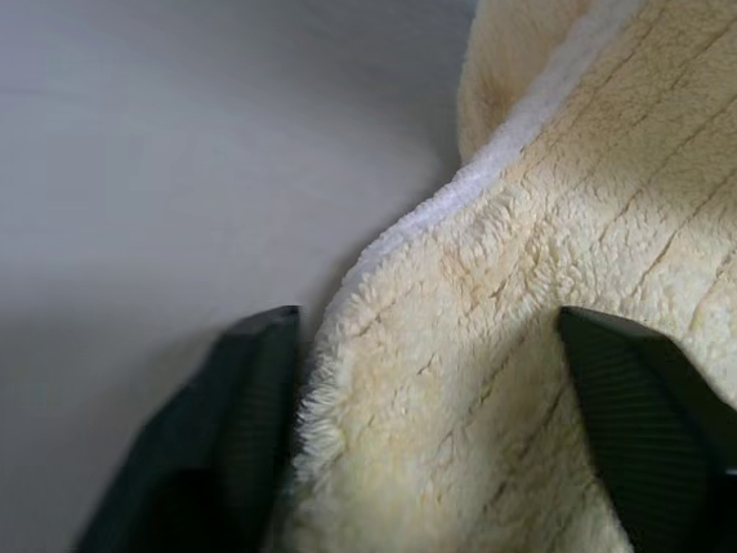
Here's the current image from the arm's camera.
Question: Camera distance of pixel 160,116 in cm? Just the number.
Answer: 12.9

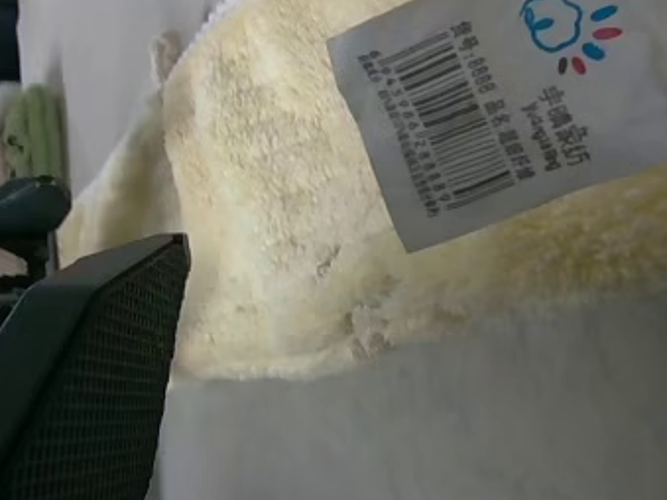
Question: Camera distance of pixel 652,79 in cm? Just the number.
Answer: 8.2

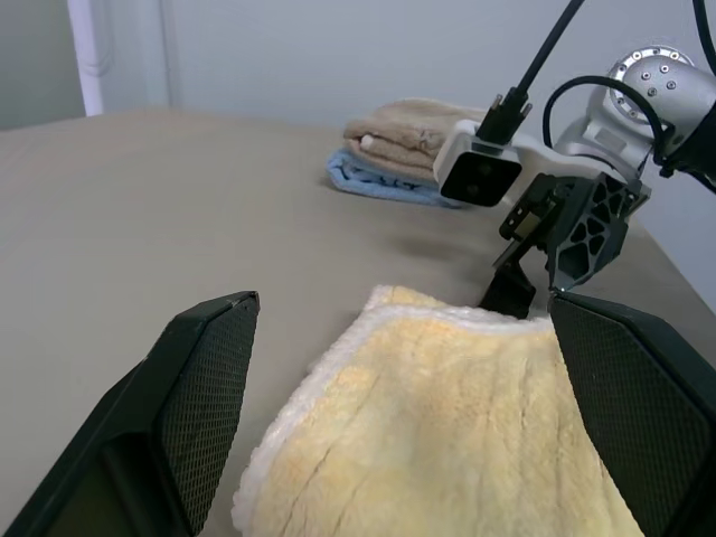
Question: Camera distance of pixel 248,330 in cm? Just the number.
Answer: 9.7

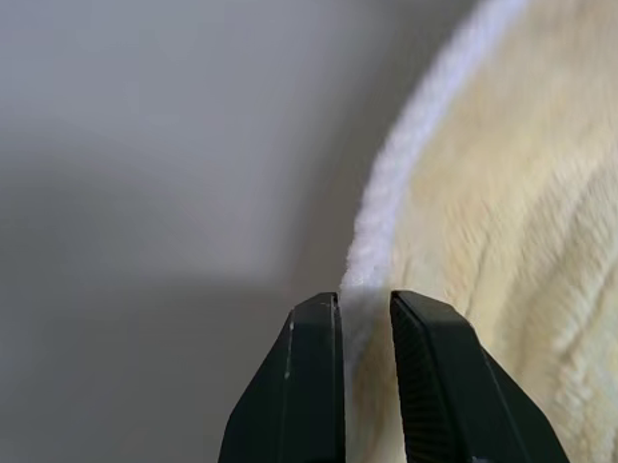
Question: Camera distance of pixel 381,319 in cm? Just the number.
Answer: 9.2

